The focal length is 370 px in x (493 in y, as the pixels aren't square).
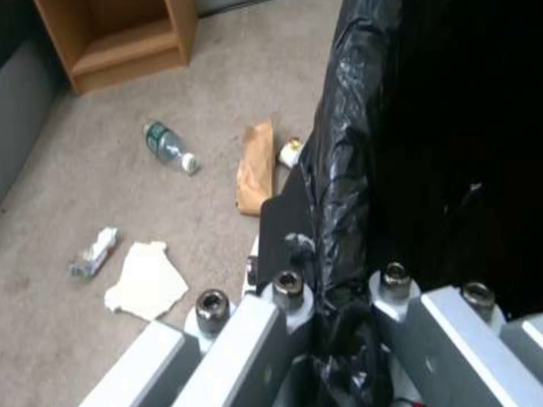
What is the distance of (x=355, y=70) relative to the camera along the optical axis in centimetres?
11.1

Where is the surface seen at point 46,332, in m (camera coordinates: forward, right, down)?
(0.652, -0.400, 0.172)

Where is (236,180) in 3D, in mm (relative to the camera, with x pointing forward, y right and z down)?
(800, -75, -38)

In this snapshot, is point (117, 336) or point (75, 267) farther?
point (75, 267)

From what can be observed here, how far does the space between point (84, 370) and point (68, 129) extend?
67.3 cm

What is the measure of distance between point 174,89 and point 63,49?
1.230 ft

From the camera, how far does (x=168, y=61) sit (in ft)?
3.864

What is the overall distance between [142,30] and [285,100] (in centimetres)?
61.7

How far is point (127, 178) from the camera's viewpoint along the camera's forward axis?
881mm

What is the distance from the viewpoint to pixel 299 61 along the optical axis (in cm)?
105.0

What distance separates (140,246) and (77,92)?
0.710 metres

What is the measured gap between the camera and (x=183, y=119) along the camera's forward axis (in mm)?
987

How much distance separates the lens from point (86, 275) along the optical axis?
0.706 metres

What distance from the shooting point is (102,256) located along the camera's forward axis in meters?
0.720

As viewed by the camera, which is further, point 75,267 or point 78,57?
point 78,57

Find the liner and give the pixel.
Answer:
[472,107]

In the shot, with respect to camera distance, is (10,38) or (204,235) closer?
(204,235)

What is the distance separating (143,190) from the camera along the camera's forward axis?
840 mm
